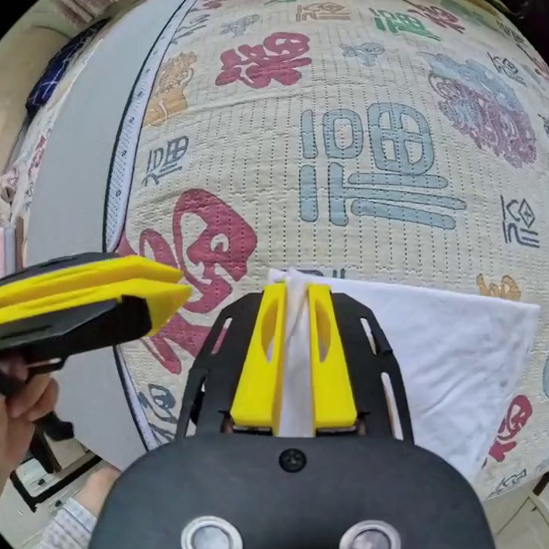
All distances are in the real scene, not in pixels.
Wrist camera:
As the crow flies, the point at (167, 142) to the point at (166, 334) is 28 cm.
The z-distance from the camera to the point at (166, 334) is 28 cm.
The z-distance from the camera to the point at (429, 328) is 18 cm.
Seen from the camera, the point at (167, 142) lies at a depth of 28 cm.
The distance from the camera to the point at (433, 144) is 19 cm.
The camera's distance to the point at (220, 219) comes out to 25 cm.
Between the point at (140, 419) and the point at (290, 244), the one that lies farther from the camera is the point at (140, 419).
